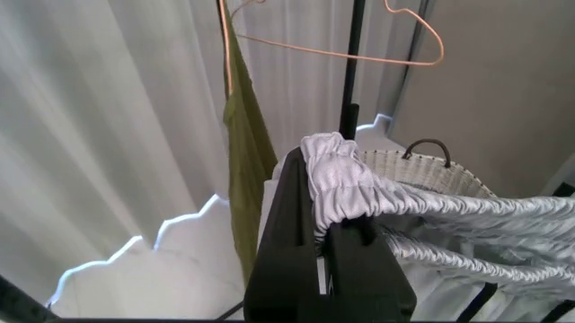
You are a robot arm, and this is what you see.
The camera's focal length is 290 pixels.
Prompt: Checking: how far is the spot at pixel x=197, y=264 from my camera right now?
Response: 1.209 meters

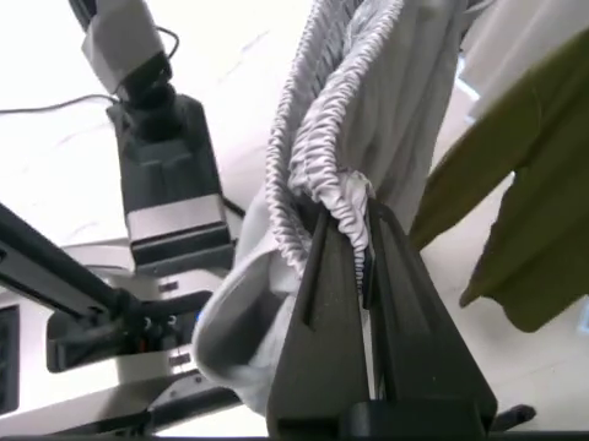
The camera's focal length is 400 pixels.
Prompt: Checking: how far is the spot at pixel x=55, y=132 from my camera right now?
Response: 1.264 meters

